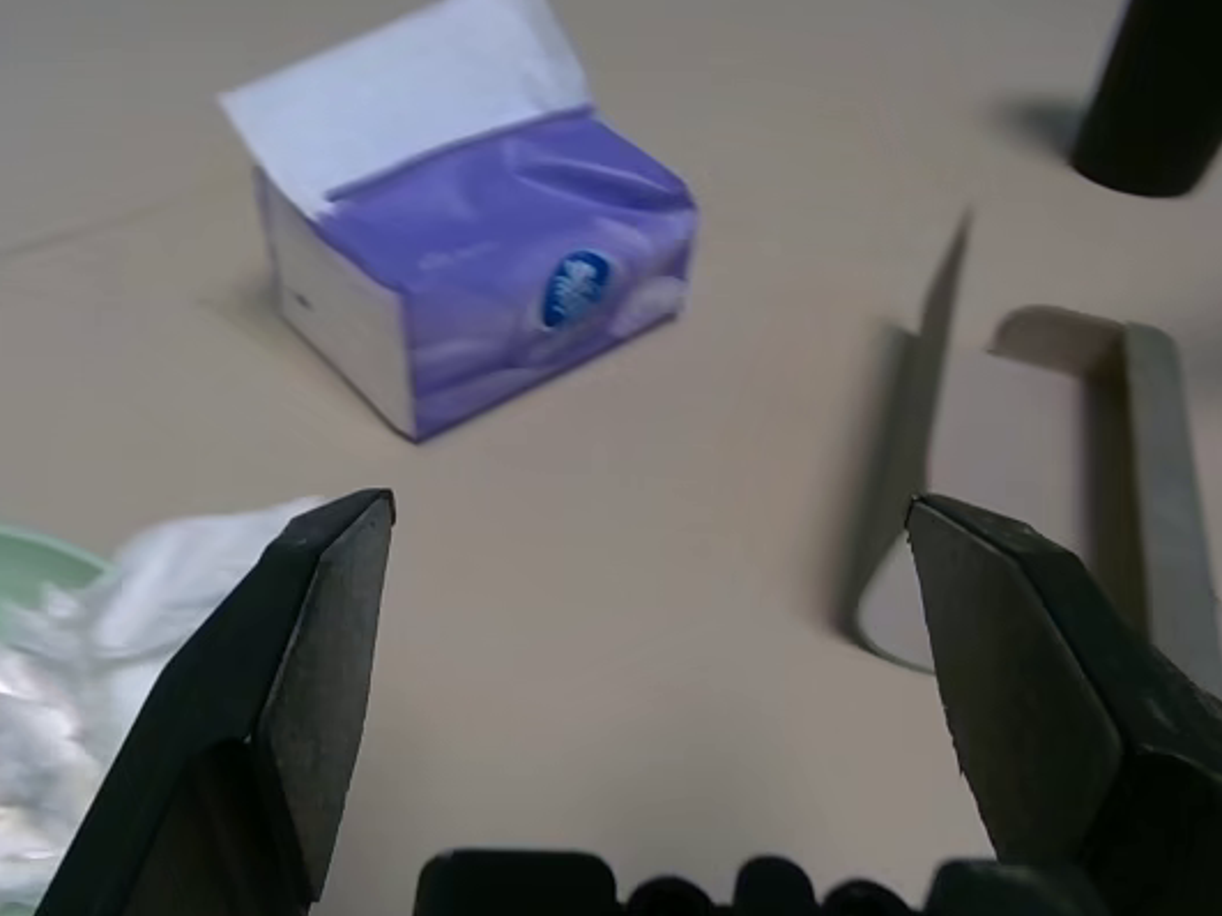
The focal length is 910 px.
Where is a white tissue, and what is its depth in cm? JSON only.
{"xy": [484, 60], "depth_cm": 29.0}
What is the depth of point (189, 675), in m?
0.081
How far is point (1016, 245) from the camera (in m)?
0.385
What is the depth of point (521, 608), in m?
0.238
